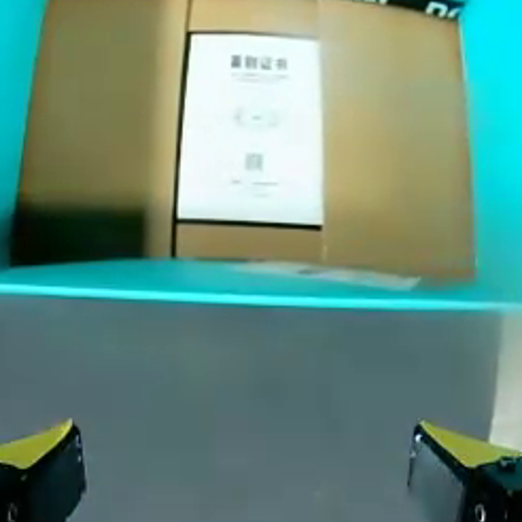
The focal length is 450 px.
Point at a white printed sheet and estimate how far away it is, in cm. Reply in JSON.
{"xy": [249, 130], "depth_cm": 34.6}
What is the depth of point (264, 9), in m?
0.340
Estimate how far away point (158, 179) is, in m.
0.344
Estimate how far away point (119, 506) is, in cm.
35.1
